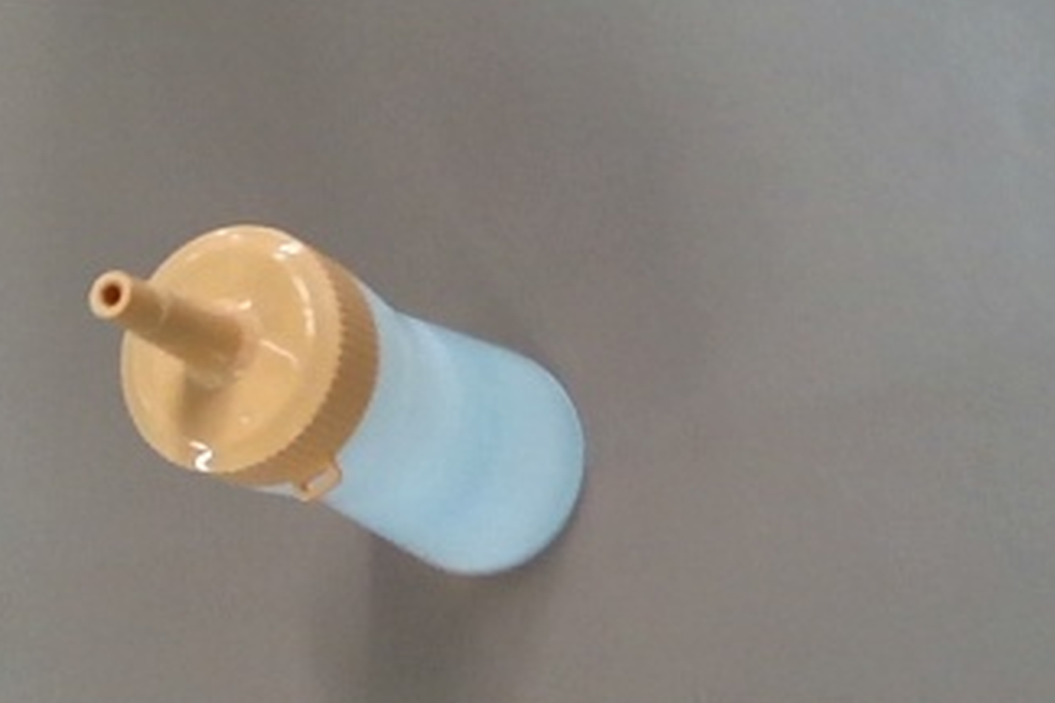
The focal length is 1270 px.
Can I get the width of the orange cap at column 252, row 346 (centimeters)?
I'd estimate 5.3cm.
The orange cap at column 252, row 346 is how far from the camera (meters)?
0.253m or so.
